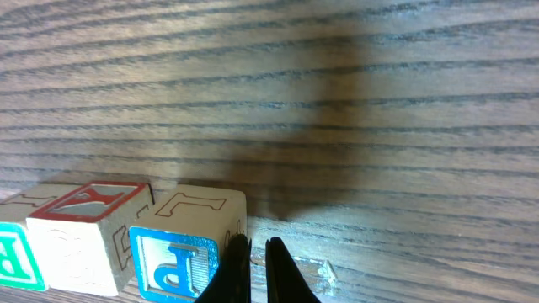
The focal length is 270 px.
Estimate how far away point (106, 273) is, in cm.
9.3
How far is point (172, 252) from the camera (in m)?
0.08
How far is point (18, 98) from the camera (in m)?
0.11
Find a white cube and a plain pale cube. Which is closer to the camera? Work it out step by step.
White cube: pixel (21, 274), depth ≈ 10.2 cm
Plain pale cube: pixel (180, 236), depth ≈ 8.2 cm
Compare the depths: 8.2 < 10.2
Closer: plain pale cube
